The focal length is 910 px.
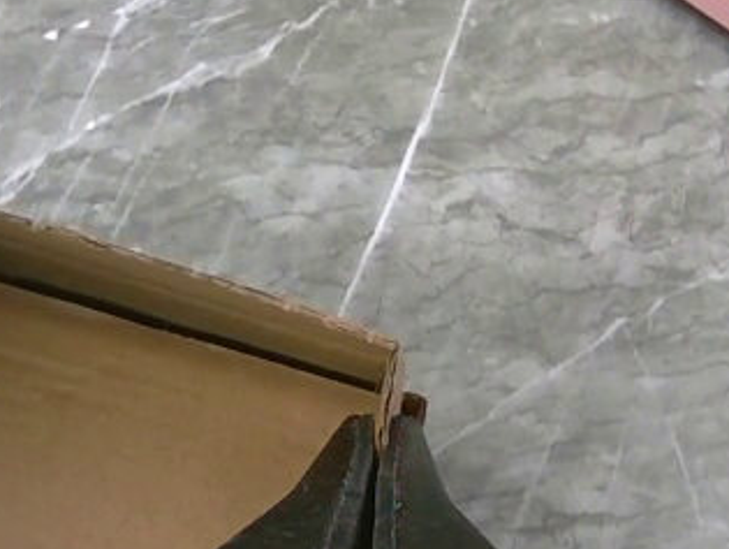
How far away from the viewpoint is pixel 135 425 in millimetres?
174

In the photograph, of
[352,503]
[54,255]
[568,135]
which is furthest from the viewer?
[568,135]

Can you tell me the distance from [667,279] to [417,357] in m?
0.09

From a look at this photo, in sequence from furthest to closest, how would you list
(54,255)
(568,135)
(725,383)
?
(568,135) > (725,383) > (54,255)

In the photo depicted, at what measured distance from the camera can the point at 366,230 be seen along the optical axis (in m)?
0.29

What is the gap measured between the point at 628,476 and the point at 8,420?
0.593 ft

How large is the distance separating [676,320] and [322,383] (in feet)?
0.52

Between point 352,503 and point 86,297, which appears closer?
point 352,503

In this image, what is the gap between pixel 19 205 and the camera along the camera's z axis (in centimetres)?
29.0

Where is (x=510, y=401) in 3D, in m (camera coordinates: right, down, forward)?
(0.045, 0.039, 0.278)

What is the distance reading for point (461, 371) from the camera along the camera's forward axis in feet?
0.92

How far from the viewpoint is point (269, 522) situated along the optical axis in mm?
98

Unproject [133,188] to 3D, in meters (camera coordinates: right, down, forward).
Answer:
(-0.073, -0.027, 0.294)

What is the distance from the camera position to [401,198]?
0.30 metres

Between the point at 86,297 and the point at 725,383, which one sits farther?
the point at 725,383

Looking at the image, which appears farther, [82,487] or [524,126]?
[524,126]

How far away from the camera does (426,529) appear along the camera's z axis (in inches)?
3.73

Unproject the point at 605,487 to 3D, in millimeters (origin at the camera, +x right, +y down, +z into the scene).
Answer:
(73, 65, 271)

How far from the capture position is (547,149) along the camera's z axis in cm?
30.7

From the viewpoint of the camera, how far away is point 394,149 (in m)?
0.30

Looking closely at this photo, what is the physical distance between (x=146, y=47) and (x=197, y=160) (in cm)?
4.5

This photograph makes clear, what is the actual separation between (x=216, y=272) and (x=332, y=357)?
132mm

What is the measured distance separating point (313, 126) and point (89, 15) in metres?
0.09
